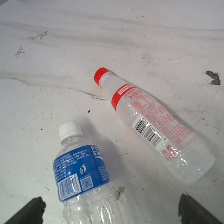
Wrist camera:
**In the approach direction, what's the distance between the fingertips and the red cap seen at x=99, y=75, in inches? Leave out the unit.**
7.4

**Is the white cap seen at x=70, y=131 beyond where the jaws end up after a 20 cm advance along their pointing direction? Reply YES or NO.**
NO

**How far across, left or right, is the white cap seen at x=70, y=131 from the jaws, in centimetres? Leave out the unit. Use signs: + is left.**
5.4

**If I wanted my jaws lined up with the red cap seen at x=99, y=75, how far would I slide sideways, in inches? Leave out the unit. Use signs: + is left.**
0.8

